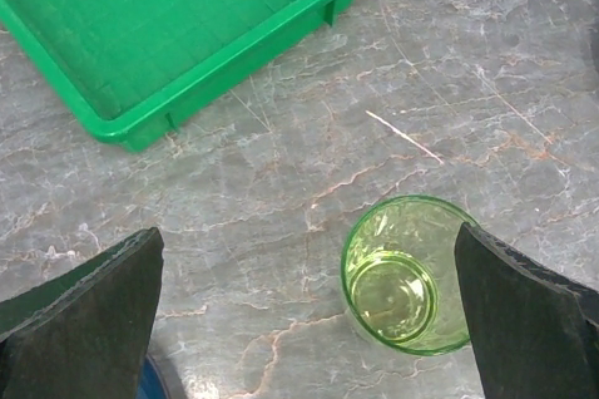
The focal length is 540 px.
Query: Say left or right: where is the green cup relative to the gripper in the picture?
Result: Right.
Query: Say the robot moves its gripper 200 millimetres forward in the direction it's pointing. Would the fingertips end up short of where they'd be level with the green cup?
Result: No.
